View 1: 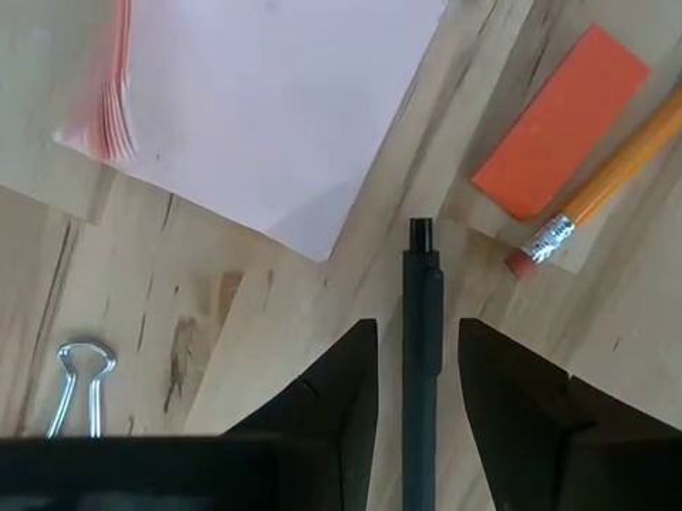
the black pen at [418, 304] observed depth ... 13cm
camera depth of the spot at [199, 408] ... 14cm
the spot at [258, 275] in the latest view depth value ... 14cm
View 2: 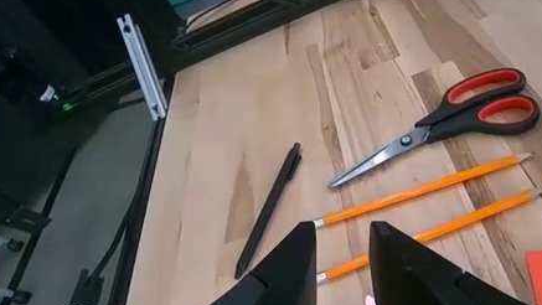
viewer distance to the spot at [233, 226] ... 38cm
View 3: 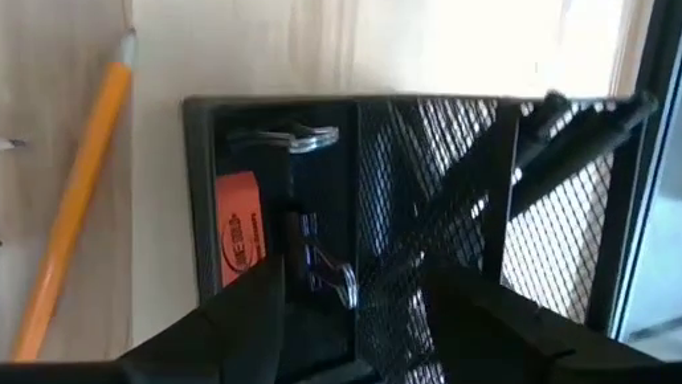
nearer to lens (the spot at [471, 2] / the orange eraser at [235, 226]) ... The orange eraser at [235, 226]
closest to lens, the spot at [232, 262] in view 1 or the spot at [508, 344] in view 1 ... The spot at [508, 344] in view 1
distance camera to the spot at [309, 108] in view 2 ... 45cm
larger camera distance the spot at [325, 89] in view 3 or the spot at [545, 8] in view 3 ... The spot at [545, 8] in view 3
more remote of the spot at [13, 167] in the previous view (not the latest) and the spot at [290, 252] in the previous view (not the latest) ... The spot at [13, 167] in the previous view (not the latest)
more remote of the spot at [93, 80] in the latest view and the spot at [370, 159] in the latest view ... The spot at [370, 159] in the latest view
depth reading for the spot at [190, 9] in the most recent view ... 15cm
